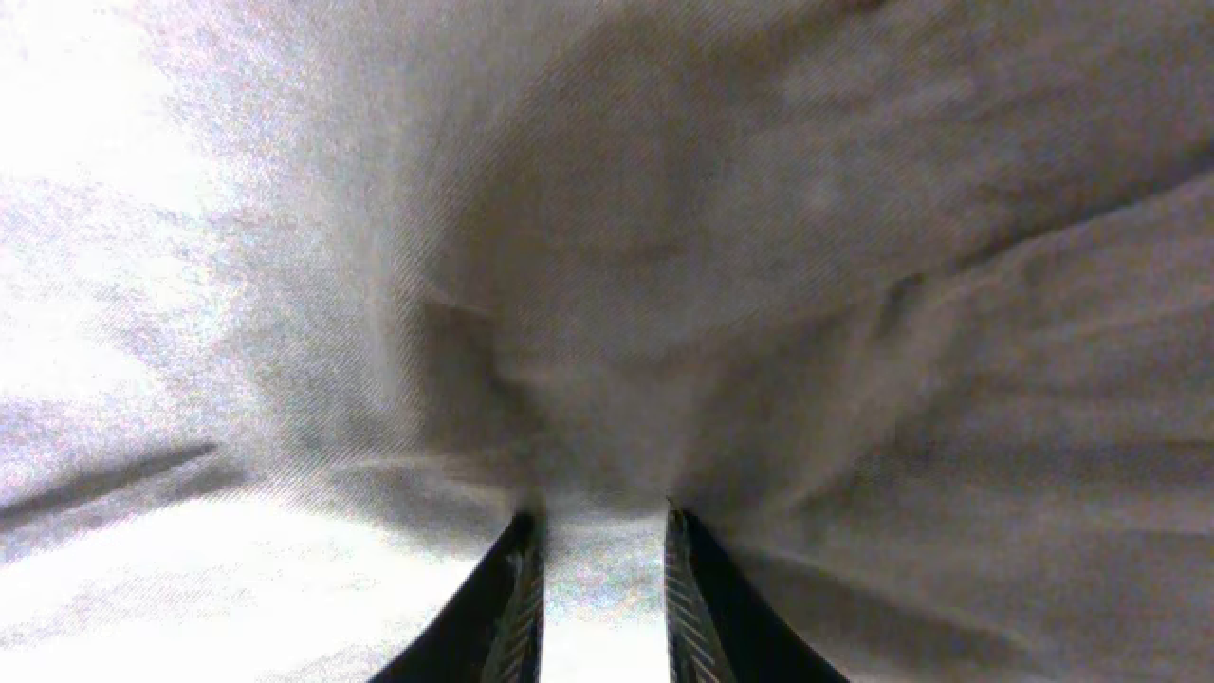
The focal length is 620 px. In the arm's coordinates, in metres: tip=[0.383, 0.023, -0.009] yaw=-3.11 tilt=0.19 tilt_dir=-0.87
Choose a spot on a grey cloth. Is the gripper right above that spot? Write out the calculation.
Grey cloth: pixel (461, 258)
Where the gripper would land: (602, 555)
Error right in the image ~ -0.019 m
Error up in the image ~ 0.047 m
Image right, in the arm's axes = (cos(yaw), sin(yaw)) = (cos(-3.11), sin(-3.11)) = (-1.000, -0.032)
Image up, in the arm's axes = (-sin(yaw), cos(yaw)) = (0.032, -1.000)
Move = error right * image right + error up * image up = -0.019 * (-1.000, -0.032) + 0.047 * (0.032, -1.000) = (0.021, -0.046) m
New position = tip + move = (0.383, 0.023) + (0.021, -0.046) = (0.404, -0.023) m
Length of the move = sqrt(0.021**2 + (-0.046)**2) = 0.051 m
Lined up (within 0.02 m)? 0.051 >= 0.02, so no
